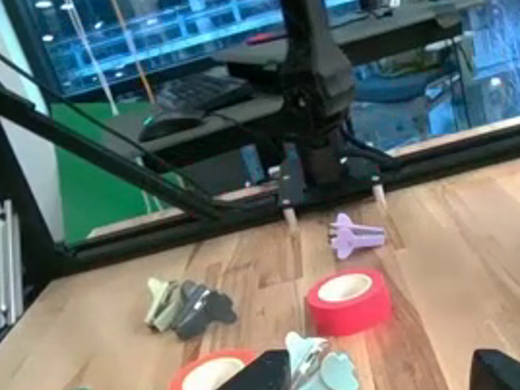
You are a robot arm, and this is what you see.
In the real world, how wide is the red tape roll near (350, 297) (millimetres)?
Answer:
about 63 millimetres
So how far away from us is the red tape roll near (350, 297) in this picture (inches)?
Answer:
about 18.7 inches
